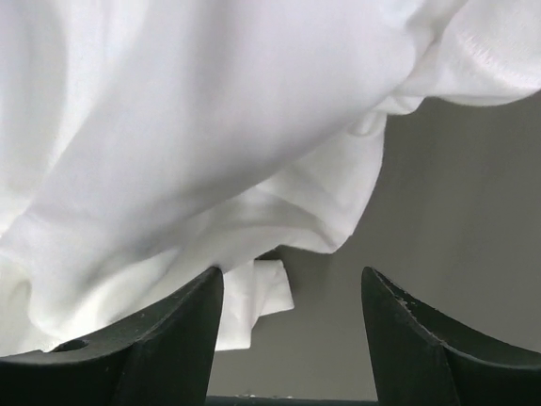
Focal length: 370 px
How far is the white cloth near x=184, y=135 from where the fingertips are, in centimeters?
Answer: 7.0 cm
